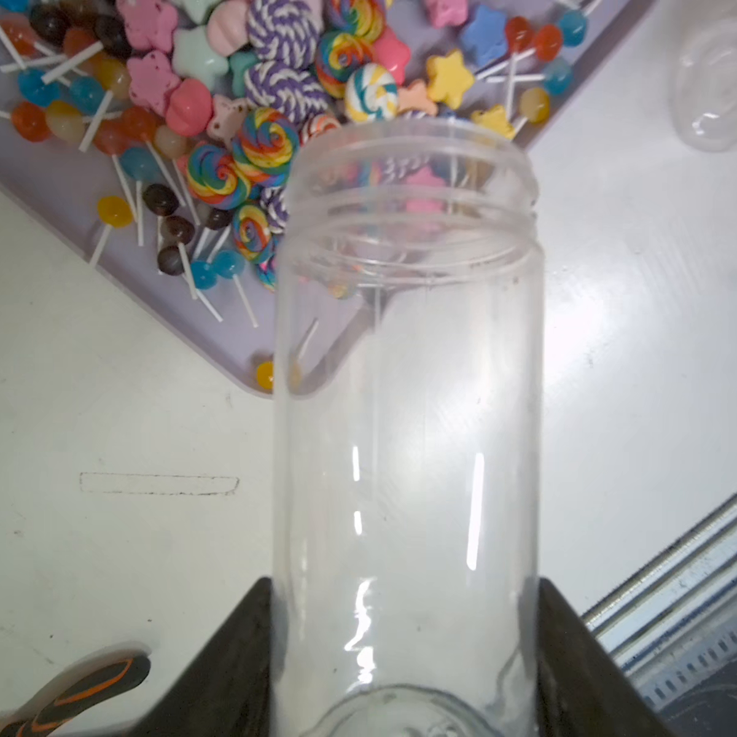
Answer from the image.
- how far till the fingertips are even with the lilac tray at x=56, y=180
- 15.5 cm
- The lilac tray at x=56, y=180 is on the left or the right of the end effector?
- left
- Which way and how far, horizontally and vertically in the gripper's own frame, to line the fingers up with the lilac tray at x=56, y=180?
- 17.0 cm to the left, 7.4 cm up
